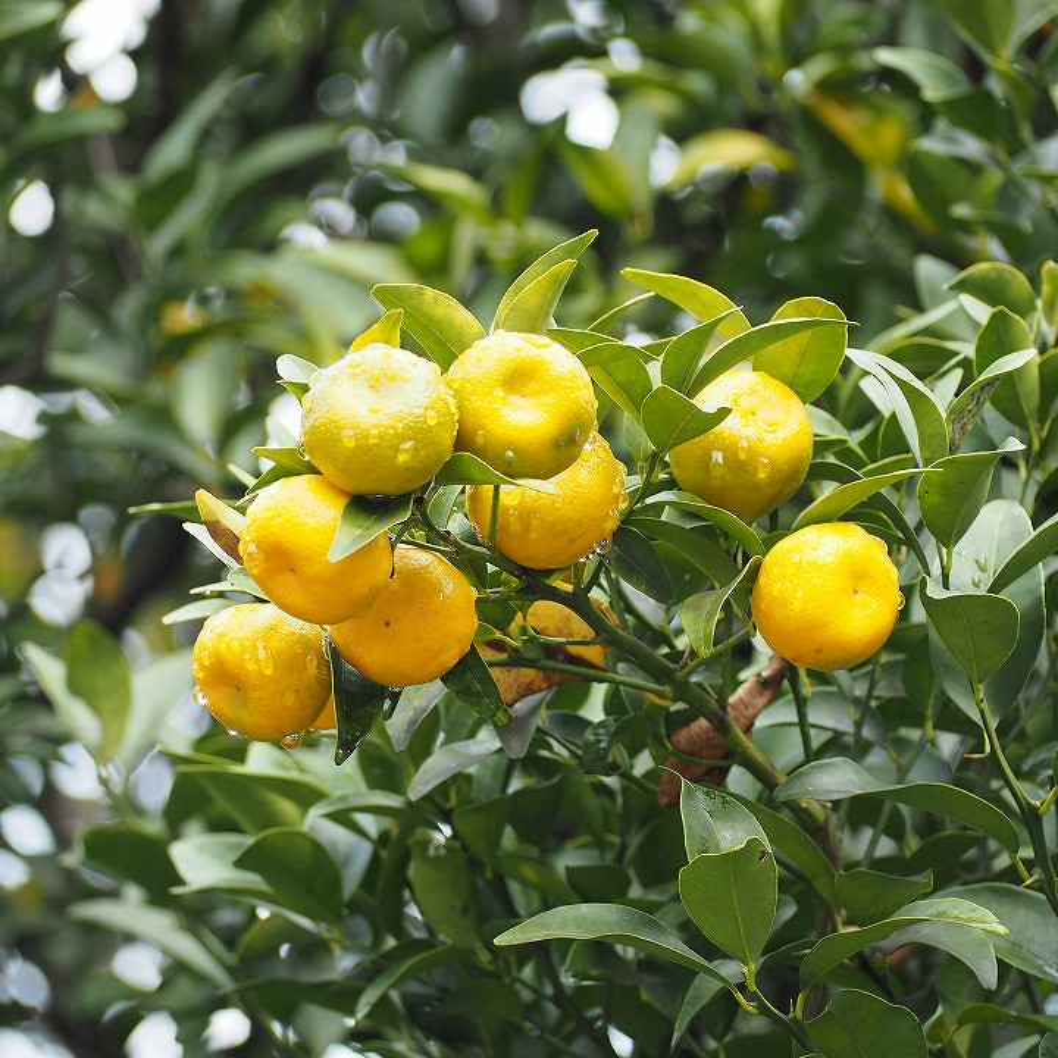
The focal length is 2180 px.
Whats the length of the citrus fruit cluster at (404, 582)
In inches, please.
about 4.3 in

Whats the length of the green leaf at (910, 795)
In inches, please.
about 2.2 in

Whats the length of the yellow citrus fruit at (556, 512)
In inches, please.
about 1.3 in

What's the depth to the green leaf at (910, 795)? In inches, please.
about 20.3 in

